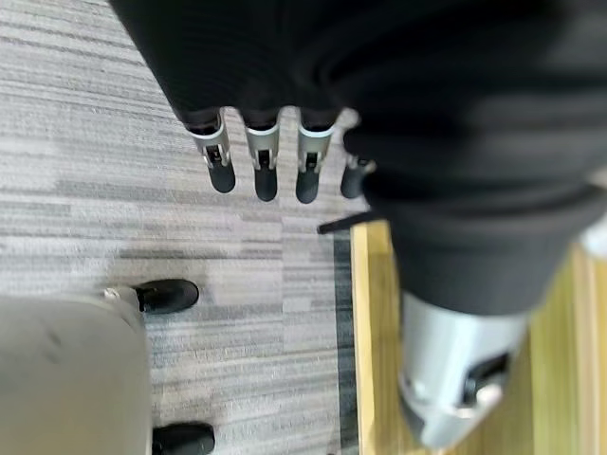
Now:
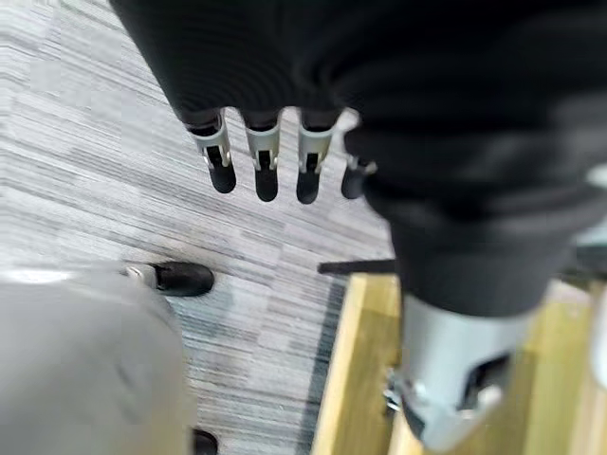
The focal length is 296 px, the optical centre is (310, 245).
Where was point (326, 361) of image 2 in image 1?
[346, 309]
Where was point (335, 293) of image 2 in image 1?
[339, 248]
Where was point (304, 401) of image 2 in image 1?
[336, 348]
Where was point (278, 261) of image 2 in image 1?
[282, 234]
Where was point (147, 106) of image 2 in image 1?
[115, 120]
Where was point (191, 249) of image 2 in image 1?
[199, 245]
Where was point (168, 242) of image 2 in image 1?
[176, 244]
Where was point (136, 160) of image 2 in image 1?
[122, 176]
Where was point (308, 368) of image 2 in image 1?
[332, 319]
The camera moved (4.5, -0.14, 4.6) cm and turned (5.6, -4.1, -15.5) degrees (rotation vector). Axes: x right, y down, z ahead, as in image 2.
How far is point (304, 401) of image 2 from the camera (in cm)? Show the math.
In image 1: (336, 348)
Lens distortion: small
With the camera's turn undone = (336, 348) rotated by (-5.6, 4.1, 15.5) degrees = (325, 388)
Shift in x = 325 − 304 = 21 px
Pixels from centre = 325 − 310 = 15 px
Depth = (focal length × move right − pixels from centre × move ahead) ÷ shift = (296 × 4.5 − 15 × 4.6) ÷ 21 = (1332 − 69) ÷ 21 = 1263 ÷ 21 = 60.1 cm
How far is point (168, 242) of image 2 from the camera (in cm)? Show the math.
In image 1: (176, 244)
Lens distortion: small
With the camera's turn undone = (176, 244) rotated by (-5.6, 4.1, 15.5) degrees = (202, 240)
Shift in x = 202 − 168 = 34 px
Pixels from centre = 202 − 310 = -108 px
Depth = (focal length × move right − pixels from centre × move ahead) ÷ shift = (296 × 4.5 − (-108) × 4.6) ÷ 34 = (1332 − (-496.8)) ÷ 34 = 1828.8 ÷ 34 = 53.8 cm
